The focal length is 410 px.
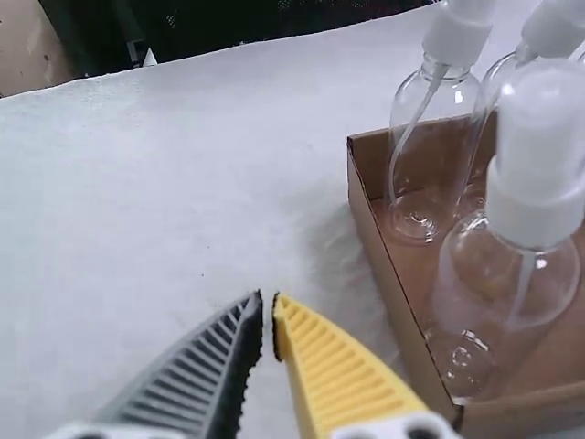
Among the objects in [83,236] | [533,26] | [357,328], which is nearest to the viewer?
[533,26]

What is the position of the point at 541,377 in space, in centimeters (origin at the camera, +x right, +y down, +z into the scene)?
(11.1, 7.1, 18.4)

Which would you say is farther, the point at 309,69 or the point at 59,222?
the point at 309,69

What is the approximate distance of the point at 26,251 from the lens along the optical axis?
0.879 feet

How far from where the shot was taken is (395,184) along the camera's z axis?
23.3 centimetres

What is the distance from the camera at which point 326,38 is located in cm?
41.2

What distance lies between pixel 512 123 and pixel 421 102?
94 mm

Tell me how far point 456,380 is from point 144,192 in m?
0.228

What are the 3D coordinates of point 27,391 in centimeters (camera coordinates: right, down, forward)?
(-13.2, 8.7, 20.5)

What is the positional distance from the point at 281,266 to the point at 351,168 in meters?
0.069

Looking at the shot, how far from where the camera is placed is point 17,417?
19.7 centimetres

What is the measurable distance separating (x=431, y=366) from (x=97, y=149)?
0.972 feet

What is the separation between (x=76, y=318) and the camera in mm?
230

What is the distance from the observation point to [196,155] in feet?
1.035

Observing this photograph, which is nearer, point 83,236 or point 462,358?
point 462,358

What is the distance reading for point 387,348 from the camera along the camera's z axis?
0.202 m

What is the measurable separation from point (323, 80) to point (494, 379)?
272mm

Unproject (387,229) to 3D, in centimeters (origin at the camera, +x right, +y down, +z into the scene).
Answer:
(5.6, 0.7, 24.5)

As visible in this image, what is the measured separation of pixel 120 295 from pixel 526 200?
0.213 m

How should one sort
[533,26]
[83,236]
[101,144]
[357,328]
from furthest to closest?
[101,144] > [83,236] > [357,328] > [533,26]

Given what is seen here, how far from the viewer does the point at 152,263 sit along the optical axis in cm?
25.1

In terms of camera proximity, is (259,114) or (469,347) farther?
(259,114)

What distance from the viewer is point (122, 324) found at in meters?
0.225
